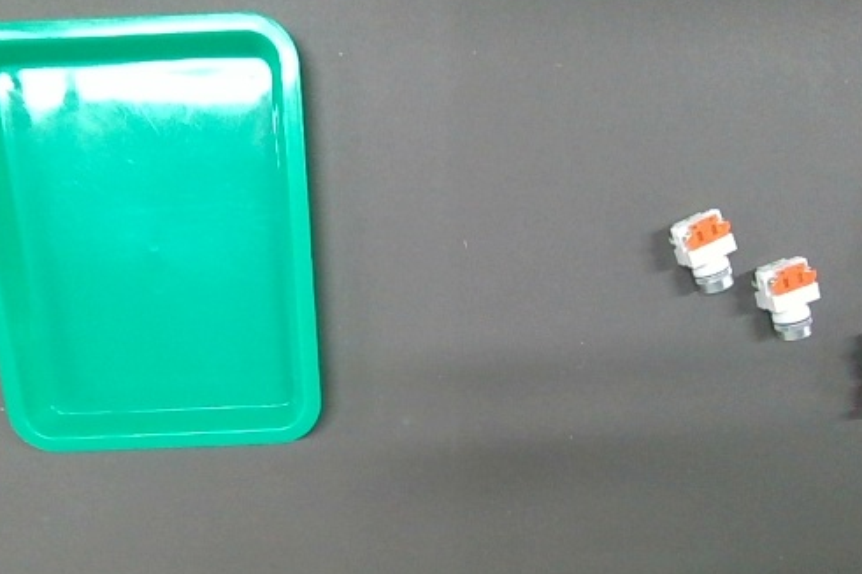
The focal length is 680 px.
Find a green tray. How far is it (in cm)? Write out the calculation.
Location: (130, 150)
Opposite edges: (117, 19), (143, 447)
Apparent size = sqrt((143 - 117)^2 + (447 - 19)^2) = 429 px
Actual size: about 33.0 cm
Distance = focal length * actual size / apparent size = 680 * 33.0 / 429 = 52.3 cm
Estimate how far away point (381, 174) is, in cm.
54.1
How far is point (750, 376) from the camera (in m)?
0.593
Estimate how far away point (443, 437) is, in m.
0.605
